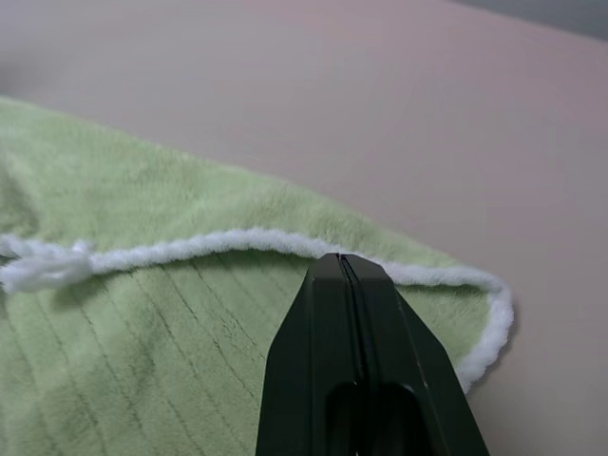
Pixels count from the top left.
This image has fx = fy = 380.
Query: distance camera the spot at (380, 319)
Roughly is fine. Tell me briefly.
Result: Estimated at 0.07 m.
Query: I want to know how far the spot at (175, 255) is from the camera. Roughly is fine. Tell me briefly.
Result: Maybe 0.14 m.
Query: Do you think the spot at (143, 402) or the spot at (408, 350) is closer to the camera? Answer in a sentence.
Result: The spot at (408, 350) is closer.
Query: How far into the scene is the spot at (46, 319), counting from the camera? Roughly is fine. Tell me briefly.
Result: Looks like 0.14 m.
